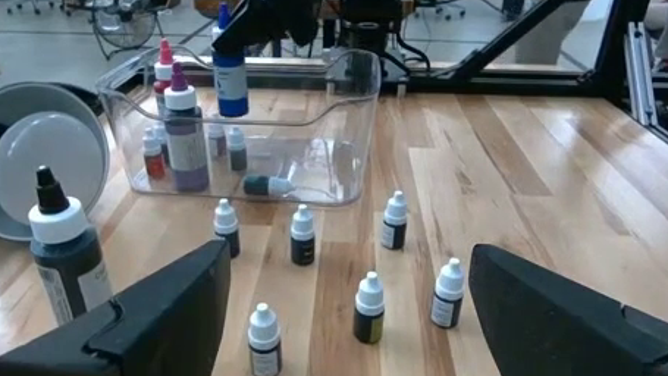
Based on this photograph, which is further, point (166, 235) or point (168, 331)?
point (166, 235)

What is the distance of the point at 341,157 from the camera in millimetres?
425

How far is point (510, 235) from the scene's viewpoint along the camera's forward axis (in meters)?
0.41

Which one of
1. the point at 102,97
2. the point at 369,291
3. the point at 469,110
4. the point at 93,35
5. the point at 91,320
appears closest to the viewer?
the point at 91,320

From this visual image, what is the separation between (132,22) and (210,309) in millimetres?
5310

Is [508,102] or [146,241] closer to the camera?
[146,241]

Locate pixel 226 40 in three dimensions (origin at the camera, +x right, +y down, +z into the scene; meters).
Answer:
(-0.104, -0.142, 0.452)

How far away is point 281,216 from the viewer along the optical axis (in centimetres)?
42.7

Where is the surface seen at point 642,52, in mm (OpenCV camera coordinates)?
(428, -189, 670)

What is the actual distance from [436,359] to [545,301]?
0.23 metres

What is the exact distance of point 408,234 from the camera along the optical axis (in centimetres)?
40.7

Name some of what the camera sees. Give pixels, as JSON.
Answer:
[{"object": "clear tray", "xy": [350, 124]}]

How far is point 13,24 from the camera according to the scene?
481.2 cm

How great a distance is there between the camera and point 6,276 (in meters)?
0.34

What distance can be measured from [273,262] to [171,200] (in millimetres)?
140

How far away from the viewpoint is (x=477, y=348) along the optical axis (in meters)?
0.30

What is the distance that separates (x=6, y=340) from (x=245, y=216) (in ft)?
0.65

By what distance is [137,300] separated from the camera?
7.4 centimetres
